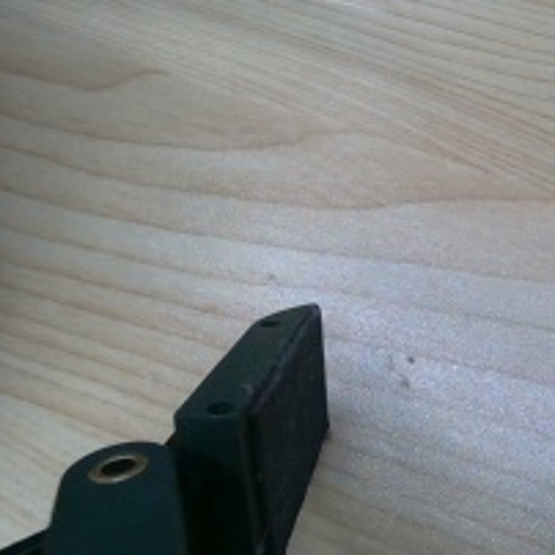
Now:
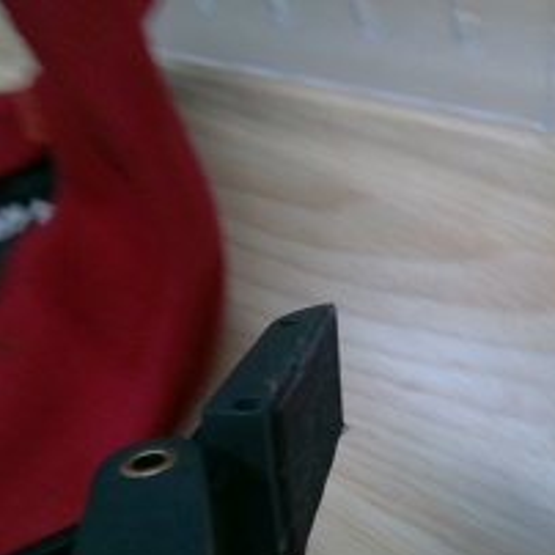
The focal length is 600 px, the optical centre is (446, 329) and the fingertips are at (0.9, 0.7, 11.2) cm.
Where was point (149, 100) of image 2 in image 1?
out of view
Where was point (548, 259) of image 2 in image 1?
[386, 144]
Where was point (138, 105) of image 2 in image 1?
out of view
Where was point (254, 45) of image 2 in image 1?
out of view
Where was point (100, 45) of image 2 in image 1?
out of view
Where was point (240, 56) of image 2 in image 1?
out of view
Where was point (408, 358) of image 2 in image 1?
[203, 274]
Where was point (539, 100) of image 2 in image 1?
out of view
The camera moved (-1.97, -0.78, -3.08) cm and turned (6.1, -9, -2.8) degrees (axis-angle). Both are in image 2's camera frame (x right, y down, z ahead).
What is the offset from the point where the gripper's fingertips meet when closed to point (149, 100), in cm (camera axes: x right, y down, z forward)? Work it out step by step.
Match in image 1: out of view, so can't triangulate
Estimated depth: about 17.6 cm
Right of the camera = (x - centre x) * depth / focal length = (149 - 446) * 17.6 / 600 = -8.7 cm
Down from the camera = (y - centre y) * depth / focal length = (100 - 329) * 17.6 / 600 = -6.7 cm
From the fingertips = (right, down, depth) - fingertips = (-8.7, -6.7, 17.6) - (0.9, 0.7, 11.2) = (-9.6, -7.4, 6.4) cm
Between the fingers? no
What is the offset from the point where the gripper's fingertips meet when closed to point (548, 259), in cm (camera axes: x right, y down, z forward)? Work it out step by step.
Match in image 1: (386, 144)
Lens distortion: small
With the camera's turn undone = (386, 144) rotated by (-6.1, 9, 2.8) degrees = (488, 212)
Parallax in x = 488 - 548 = -60 px
Pixels from centre = 488 - 446 = 42 px
Depth = (focal length * move right - pixels from centre * move ahead) / parallax = (600 * (-1.97) - 42 * (-3.08)) / (-60) = (-1182 - (-129.36)) / (-60) = -1052.64 / (-60) = 17.5 cm
Right of the camera = (x - centre x) * depth / focal length = (548 - 446) * 17.5 / 600 = 3.0 cm
Down from the camera = (y - centre y) * depth / focal length = (259 - 329) * 17.5 / 600 = -2.0 cm
From the fingertips = (right, down, depth) - fingertips = (3.0, -2.0, 17.5) - (0.9, 0.7, 11.2) = (2.1, -2.7, 6.3) cm
Between the fingers? no
